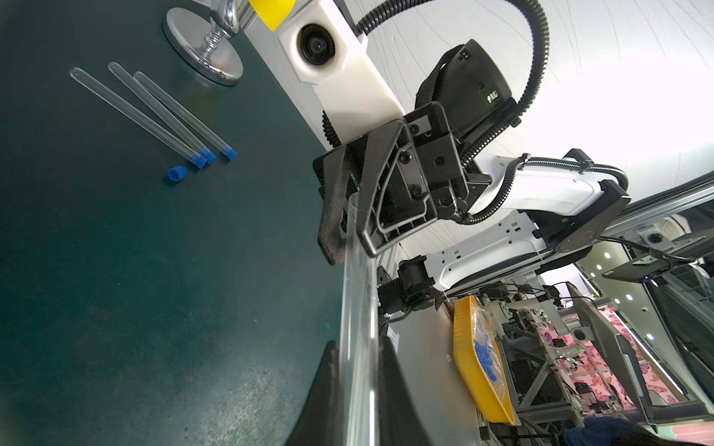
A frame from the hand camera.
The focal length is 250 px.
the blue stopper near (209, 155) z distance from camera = 382 mm
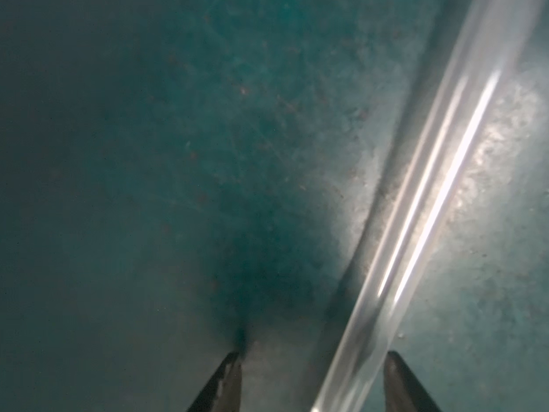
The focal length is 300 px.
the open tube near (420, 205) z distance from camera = 90 mm
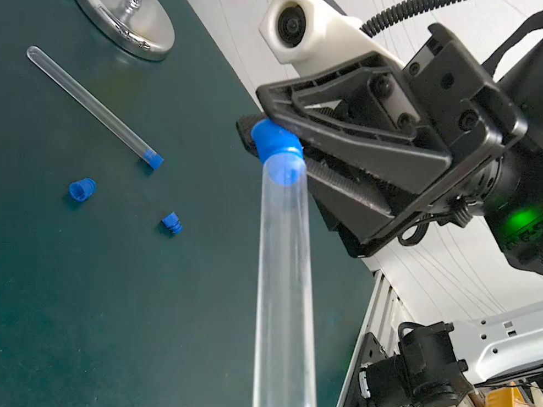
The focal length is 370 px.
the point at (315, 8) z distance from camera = 197 mm
